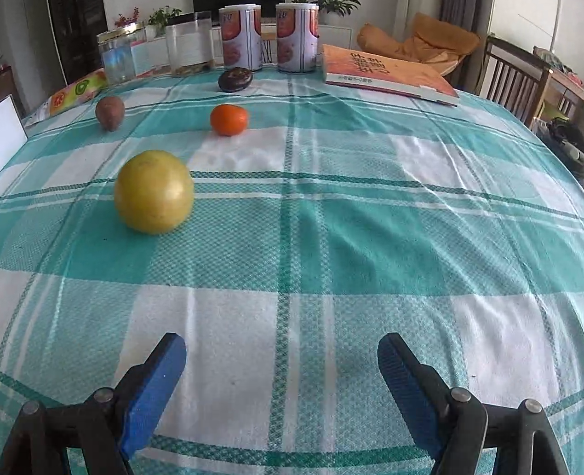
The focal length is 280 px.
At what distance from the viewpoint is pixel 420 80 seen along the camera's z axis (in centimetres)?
35.2

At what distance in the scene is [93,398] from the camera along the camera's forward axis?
5.8 cm

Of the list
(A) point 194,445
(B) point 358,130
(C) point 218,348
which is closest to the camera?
(A) point 194,445

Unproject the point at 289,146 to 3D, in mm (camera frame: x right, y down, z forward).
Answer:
(-1, -76, 230)

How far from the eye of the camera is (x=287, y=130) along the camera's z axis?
249 mm

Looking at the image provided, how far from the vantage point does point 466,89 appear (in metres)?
1.754

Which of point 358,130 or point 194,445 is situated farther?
point 358,130

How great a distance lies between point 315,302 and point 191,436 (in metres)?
0.085

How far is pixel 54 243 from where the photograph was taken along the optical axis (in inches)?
6.15

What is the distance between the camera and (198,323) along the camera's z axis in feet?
0.411

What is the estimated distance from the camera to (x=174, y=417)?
0.094m

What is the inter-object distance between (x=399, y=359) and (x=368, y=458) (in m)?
0.046

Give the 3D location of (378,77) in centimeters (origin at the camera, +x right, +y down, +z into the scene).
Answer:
(12.1, -22.5, 33.8)

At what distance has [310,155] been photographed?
0.221m

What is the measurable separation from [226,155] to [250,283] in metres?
0.121

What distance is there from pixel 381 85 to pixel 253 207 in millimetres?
293

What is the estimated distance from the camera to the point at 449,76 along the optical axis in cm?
175.7

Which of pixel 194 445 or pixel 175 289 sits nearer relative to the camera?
pixel 194 445

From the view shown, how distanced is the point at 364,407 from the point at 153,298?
116 millimetres

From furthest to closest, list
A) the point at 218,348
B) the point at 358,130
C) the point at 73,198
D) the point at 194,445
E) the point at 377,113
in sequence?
1. the point at 377,113
2. the point at 358,130
3. the point at 73,198
4. the point at 218,348
5. the point at 194,445

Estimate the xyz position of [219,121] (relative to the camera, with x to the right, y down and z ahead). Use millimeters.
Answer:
(-63, -104, 232)

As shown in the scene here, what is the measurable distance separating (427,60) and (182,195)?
1.715 m

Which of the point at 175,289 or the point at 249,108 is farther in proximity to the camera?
the point at 249,108
